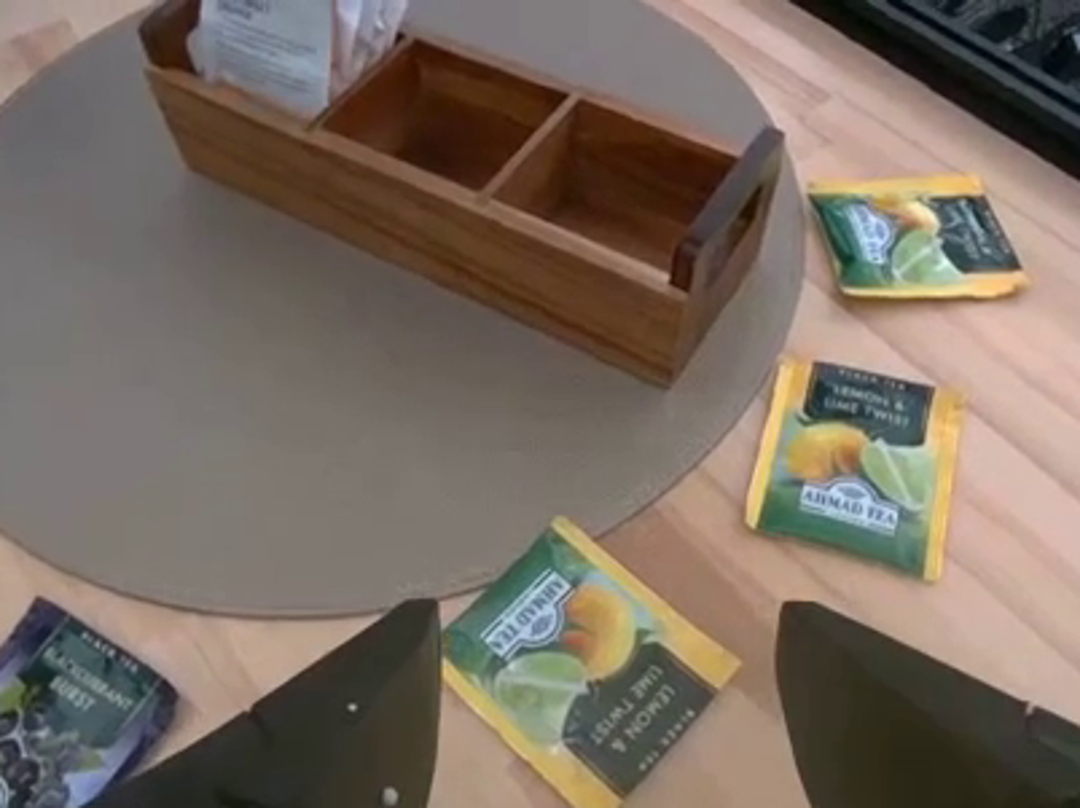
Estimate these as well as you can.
Looking at the green-yellow packet at (584, 669), how wide is it?

~7.5 centimeters.

Please tell me the depth of the wooden tray at (506, 183) as seen from the camera.

~31.3 centimeters.

